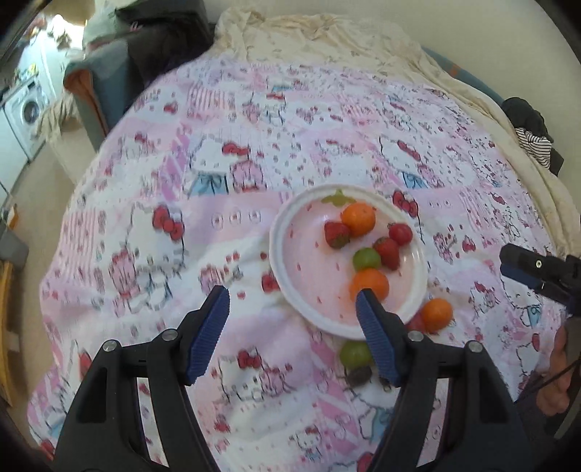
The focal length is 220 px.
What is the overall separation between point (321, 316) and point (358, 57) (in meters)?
1.176

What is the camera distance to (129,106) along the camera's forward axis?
333mm

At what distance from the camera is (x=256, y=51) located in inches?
29.20

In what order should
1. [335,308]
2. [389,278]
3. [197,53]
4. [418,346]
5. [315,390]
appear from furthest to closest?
[197,53] → [389,278] → [335,308] → [315,390] → [418,346]

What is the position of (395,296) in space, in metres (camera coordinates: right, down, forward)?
(0.125, 0.077, 0.243)

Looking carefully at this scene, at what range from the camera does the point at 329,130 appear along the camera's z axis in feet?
1.269

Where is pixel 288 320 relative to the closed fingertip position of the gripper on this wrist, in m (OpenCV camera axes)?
(-0.003, 0.050, 0.075)

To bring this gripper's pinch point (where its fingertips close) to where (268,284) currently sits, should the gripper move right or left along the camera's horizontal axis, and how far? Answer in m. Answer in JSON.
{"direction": "left", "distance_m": 0.024}

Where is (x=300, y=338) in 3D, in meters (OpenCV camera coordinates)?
(0.008, 0.101, 0.198)

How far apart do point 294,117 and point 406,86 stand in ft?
2.187

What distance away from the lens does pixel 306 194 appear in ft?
0.915

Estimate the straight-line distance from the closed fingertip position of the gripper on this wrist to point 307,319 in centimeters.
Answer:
8.1

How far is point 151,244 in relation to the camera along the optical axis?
214mm

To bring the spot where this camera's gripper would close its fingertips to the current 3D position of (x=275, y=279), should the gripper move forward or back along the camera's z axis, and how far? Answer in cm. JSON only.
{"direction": "forward", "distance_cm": 9.9}

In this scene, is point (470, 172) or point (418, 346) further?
point (470, 172)

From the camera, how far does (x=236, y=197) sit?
26.4cm

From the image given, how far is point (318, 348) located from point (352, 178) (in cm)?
23.8

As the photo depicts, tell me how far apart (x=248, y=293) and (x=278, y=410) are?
12.3 cm

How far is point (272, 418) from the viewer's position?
0.153 m

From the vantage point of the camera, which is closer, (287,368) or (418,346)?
(418,346)

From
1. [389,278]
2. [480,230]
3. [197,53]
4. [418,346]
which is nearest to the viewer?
[418,346]

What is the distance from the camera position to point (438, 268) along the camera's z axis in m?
0.262

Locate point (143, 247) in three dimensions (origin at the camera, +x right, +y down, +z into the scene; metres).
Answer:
(-0.166, 0.016, 0.210)

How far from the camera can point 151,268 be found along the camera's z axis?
20.7cm

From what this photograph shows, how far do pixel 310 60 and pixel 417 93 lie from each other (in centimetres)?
43.1

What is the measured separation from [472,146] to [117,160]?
2.816ft

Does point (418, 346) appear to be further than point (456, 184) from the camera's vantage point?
No
